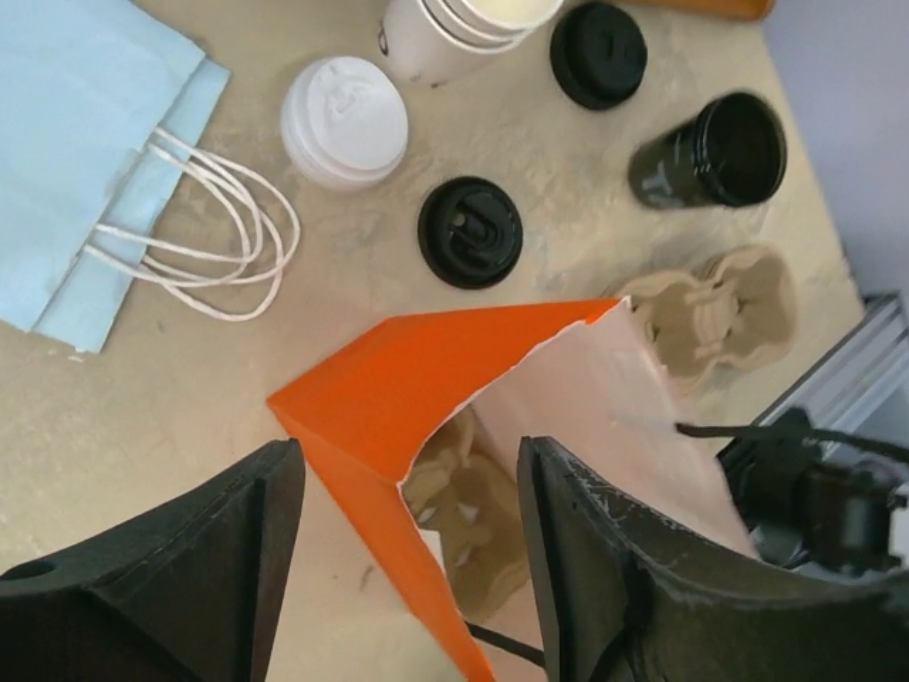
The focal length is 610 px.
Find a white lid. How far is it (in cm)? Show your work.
Position in the image: (354, 100)
Edges: (355, 57), (355, 168)
Span in pixels = 168 - 57 = 111 px
True span: about 7.6 cm
Distance from the camera = focal length * true span / span in pixels = 610 * 7.6 / 111 = 41.8 cm
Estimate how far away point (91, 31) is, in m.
0.367
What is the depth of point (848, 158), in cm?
65.3
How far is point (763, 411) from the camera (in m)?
0.632
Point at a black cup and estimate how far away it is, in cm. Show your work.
Position in the image: (713, 164)
Edges: (706, 106), (708, 205)
Span in pixels = sqrt((708 - 706)^2 + (205 - 106)^2) = 99 px
True span: about 7.4 cm
Distance from the camera = focal length * true span / span in pixels = 610 * 7.4 / 99 = 45.6 cm
